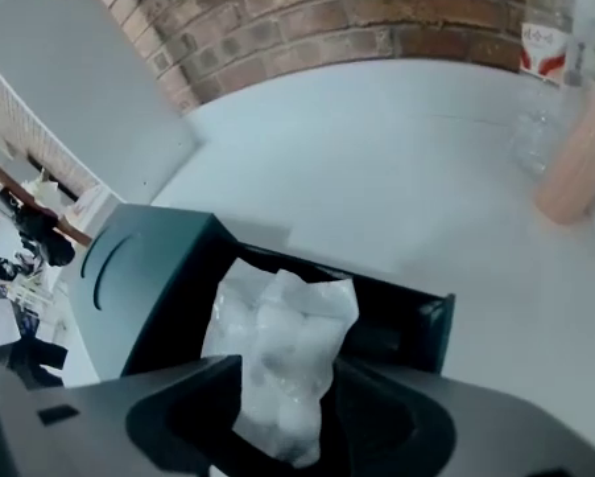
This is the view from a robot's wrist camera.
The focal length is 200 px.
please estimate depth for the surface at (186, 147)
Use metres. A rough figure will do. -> Looks like 0.42m.
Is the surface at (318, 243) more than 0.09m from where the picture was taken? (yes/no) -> Yes.
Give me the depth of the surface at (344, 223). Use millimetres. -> Roughly 192mm from the viewpoint.
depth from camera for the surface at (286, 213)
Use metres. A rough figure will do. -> About 0.22m.
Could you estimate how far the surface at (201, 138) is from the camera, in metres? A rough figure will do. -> Roughly 0.42m.
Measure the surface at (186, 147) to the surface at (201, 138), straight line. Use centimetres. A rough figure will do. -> My estimate is 4cm.
